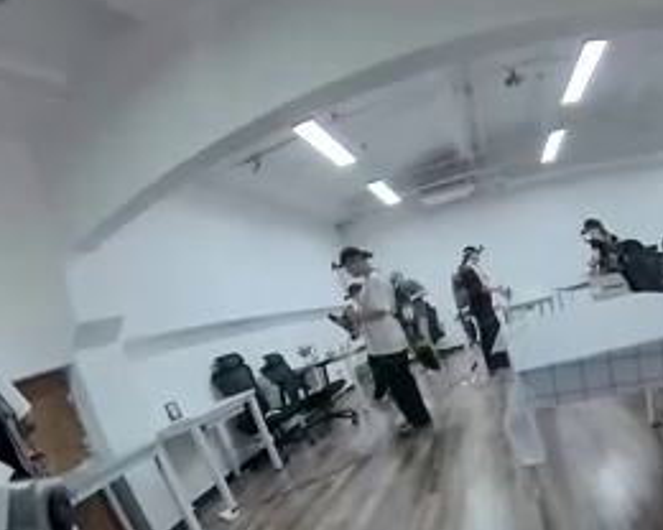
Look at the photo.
### Need depth of the spot at pixel 595,126 from the camera.
approximately 5.45 m

### what is distance of the spot at pixel 554,194 to the camera
approximately 5.61 m

### What's the distance from my viewpoint to the spot at pixel 648,131?
approximately 5.07 m

### is the spot at pixel 439,449 further away than 4 m from cam
Answer yes or no.
no

